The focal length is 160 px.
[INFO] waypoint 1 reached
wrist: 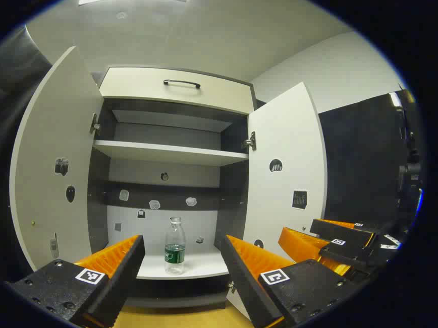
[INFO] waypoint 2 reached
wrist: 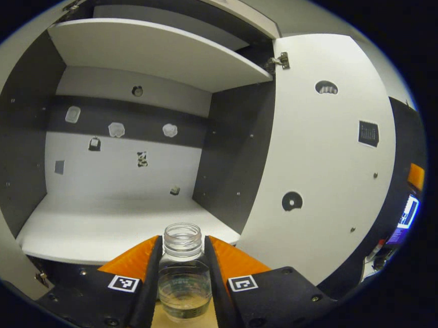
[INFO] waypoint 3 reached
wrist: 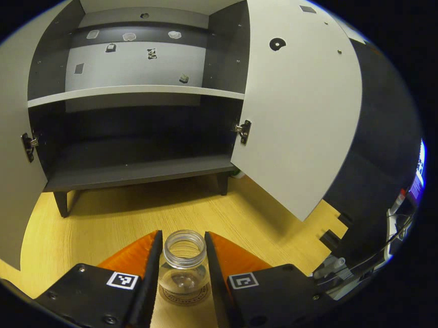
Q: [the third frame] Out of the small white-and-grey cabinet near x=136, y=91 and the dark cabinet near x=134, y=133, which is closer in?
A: the small white-and-grey cabinet
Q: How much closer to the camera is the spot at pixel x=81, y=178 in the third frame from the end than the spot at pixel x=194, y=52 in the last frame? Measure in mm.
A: 174 mm
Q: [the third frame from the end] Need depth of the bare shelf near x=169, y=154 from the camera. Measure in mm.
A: 461 mm
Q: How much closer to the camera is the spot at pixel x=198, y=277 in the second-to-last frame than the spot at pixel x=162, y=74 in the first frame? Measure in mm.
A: 302 mm
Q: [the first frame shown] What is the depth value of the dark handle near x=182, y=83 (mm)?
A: 423 mm
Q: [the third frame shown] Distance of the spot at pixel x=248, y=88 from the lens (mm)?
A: 303 mm
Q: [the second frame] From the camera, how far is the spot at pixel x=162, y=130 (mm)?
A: 408 mm
